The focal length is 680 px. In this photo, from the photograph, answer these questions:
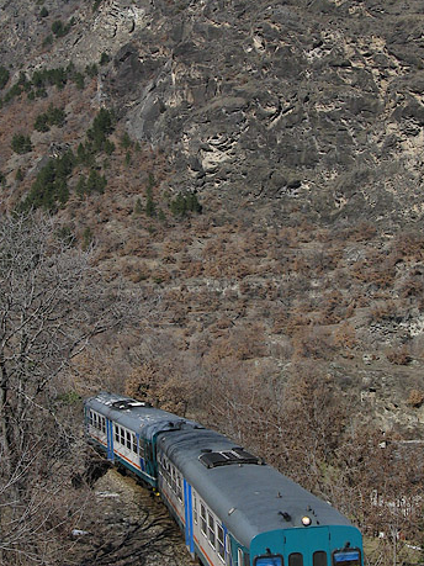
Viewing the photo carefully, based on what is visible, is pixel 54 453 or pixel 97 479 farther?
pixel 97 479

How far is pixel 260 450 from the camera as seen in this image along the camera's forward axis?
22.6 metres

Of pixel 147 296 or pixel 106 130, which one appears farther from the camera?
pixel 106 130

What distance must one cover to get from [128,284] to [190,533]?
3128 centimetres

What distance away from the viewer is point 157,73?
6310 centimetres

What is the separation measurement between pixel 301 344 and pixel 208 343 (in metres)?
5.17

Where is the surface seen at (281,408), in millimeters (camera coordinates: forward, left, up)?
(26972, -2695, -4927)

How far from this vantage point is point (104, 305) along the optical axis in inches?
691

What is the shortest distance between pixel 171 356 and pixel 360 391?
9.35 meters

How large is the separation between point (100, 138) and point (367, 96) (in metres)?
23.3

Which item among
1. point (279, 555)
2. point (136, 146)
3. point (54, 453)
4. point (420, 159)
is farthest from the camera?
point (136, 146)

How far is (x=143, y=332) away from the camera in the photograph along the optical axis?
36.2 meters

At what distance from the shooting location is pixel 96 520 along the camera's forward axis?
17.8 metres

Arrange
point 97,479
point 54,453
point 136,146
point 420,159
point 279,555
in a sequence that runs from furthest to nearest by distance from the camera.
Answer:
point 136,146
point 420,159
point 97,479
point 54,453
point 279,555

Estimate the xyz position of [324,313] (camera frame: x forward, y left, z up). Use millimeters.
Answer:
(41588, -6724, -1851)

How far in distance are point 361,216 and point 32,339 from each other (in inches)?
1480

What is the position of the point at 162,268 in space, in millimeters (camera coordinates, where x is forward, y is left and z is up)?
(46494, 3457, 1016)

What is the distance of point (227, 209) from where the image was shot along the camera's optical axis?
5125 centimetres

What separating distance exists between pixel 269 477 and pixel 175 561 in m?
4.27

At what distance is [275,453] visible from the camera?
73.9 feet

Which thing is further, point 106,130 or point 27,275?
point 106,130

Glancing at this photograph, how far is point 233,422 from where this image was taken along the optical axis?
83.9ft

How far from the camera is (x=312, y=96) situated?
52729 millimetres
